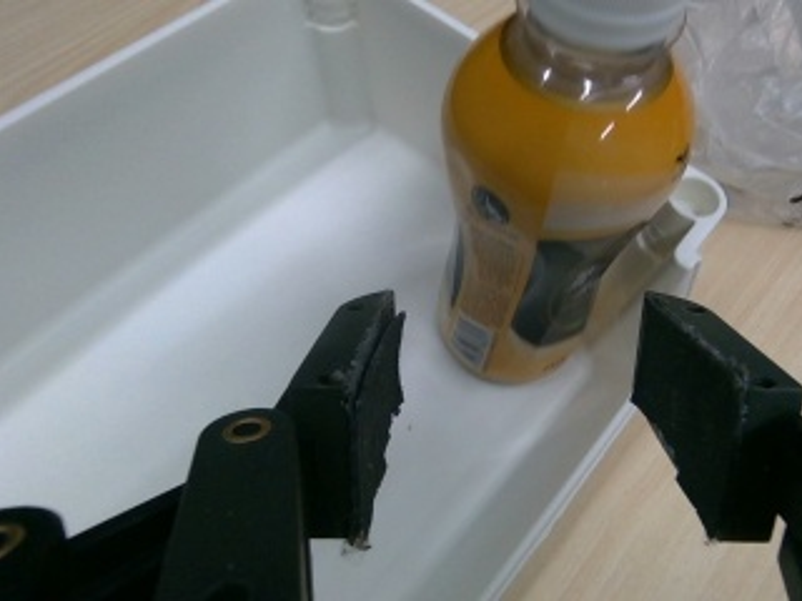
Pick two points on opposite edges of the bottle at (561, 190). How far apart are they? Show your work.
True span ≈ 5.0 cm
Endpoints: (451, 189), (671, 192)
Apparent span = √((671 − 451)² + (192 − 189)²) = 220 px
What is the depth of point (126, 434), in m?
0.21
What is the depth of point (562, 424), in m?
0.22
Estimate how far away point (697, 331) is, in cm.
8.4
